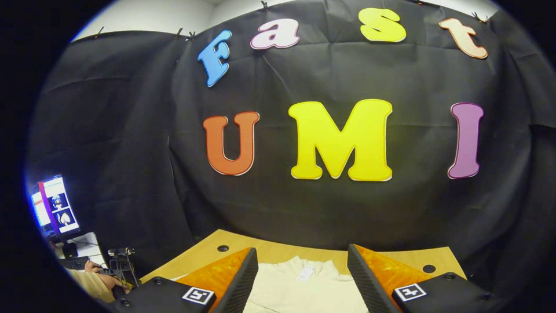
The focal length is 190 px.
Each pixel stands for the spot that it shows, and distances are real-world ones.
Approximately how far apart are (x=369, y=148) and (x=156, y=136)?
3.541 feet

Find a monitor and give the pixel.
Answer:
[55, 207]

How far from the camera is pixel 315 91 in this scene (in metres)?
0.685

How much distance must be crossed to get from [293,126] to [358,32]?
0.571 m

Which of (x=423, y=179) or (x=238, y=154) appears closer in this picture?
(x=423, y=179)

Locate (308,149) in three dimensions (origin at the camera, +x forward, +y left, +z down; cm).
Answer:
(71.3, -11.8, -3.0)

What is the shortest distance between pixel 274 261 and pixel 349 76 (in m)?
0.884

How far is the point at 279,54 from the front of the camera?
73.8 centimetres

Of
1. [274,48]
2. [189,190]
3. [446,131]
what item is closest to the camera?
[446,131]

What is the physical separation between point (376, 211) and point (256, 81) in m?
0.822

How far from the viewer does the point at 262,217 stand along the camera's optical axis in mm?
835

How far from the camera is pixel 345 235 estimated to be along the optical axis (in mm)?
675

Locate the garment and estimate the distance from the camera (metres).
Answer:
[302, 306], 0.367 metres

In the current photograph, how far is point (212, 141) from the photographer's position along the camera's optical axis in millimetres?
920

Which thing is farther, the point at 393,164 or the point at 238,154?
the point at 238,154

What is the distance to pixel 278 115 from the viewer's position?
2.500 ft

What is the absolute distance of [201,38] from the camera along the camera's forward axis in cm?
96.2

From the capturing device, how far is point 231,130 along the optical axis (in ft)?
2.860

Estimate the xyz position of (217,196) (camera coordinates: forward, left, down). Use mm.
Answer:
(936, 329, 238)
